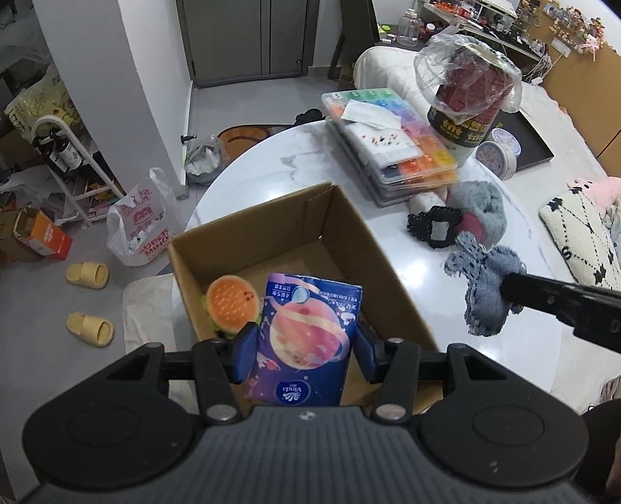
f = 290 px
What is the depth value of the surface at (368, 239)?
23.7cm
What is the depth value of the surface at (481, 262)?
16.3cm
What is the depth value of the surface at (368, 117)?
34.3cm
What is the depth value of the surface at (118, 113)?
68.9cm
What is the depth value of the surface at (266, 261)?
30.9cm
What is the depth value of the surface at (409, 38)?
115.3cm
